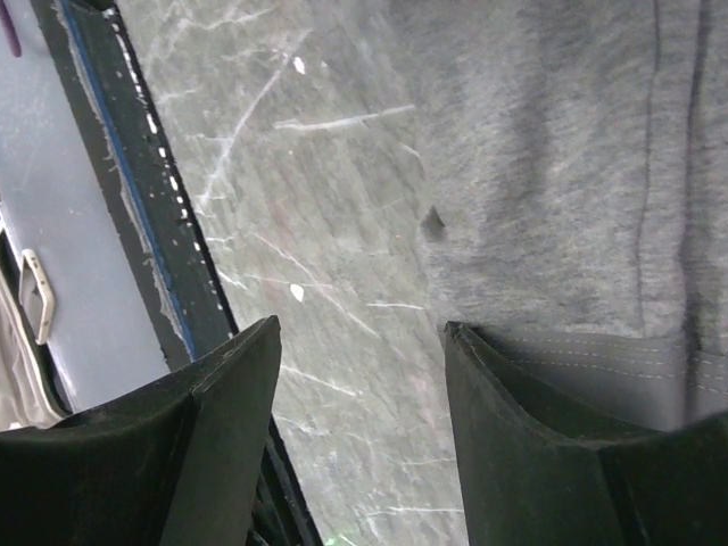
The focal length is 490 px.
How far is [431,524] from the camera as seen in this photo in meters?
0.224

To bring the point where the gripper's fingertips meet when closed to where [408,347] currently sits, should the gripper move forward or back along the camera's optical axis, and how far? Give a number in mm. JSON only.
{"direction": "forward", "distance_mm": 56}

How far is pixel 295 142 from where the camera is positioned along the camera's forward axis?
22.3 cm

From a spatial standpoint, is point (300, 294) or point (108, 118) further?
point (108, 118)

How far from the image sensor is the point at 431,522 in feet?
0.734

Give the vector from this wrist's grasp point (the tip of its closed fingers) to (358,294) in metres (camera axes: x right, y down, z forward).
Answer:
(-0.001, -0.009, 0.070)

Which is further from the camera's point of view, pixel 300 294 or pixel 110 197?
pixel 110 197

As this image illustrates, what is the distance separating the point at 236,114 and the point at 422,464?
0.191 meters

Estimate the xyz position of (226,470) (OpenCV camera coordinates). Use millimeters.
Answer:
(-28, 40, 102)

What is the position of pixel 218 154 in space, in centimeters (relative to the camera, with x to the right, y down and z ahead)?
(-7.9, -6.5, 27.1)

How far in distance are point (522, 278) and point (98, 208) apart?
0.383m

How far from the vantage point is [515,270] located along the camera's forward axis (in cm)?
15.1

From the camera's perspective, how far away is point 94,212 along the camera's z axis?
0.425 m

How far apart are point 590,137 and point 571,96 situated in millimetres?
11

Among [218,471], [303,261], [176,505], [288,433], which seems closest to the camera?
[176,505]

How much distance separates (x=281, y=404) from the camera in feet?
0.958

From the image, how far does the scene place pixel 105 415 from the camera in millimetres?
80

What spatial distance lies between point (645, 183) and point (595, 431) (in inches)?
2.96

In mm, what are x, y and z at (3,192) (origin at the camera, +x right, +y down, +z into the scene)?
(-486, -108, 672)

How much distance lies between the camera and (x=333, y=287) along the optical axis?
0.755 ft

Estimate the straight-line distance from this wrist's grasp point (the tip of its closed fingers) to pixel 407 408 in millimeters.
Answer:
81

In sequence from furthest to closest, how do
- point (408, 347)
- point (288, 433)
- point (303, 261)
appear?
point (288, 433) > point (303, 261) > point (408, 347)

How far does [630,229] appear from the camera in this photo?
0.405 feet

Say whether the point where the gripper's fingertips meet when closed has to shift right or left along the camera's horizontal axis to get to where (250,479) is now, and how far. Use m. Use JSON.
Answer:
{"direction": "left", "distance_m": 0.026}

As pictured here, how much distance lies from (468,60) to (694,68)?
5.6 centimetres

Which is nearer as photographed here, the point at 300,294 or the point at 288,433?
the point at 300,294
